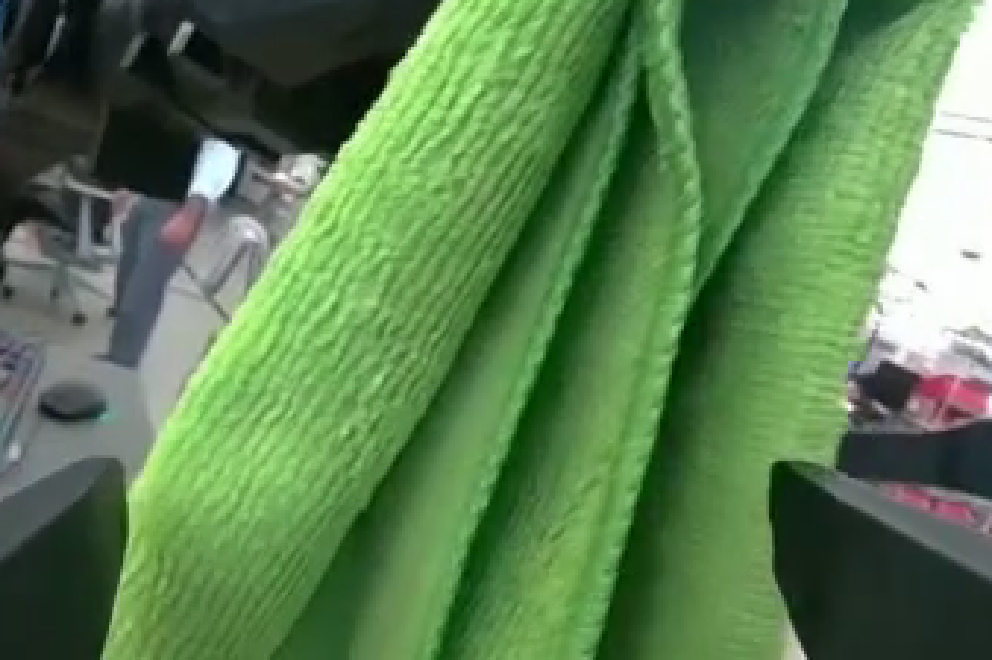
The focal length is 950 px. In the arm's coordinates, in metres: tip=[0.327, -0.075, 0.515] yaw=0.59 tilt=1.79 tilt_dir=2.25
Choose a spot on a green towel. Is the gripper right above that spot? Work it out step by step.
Green towel: pixel (600, 324)
Going straight down, the gripper lands at: (451, 500)
Offset right in the picture ≈ 0.011 m
Offset up in the picture ≈ 0.012 m
Picture right, in the arm's axes = (cos(yaw), sin(yaw)) = (cos(0.59), sin(0.59)) = (0.831, 0.556)
Picture up, in the arm's axes = (-sin(yaw), cos(yaw)) = (-0.556, 0.831)
Move = offset right × picture right + offset up × picture up = 0.011 × (0.831, 0.556) + 0.012 × (-0.556, 0.831) = (0.002, 0.016) m
Goal = tip + move = (0.327, -0.075) + (0.002, 0.016) = (0.329, -0.059) m
Length of the move = √(0.002² + 0.016²) = 0.016 m
Lined up (within 0.02 m)? 0.016 < 0.02, so yes
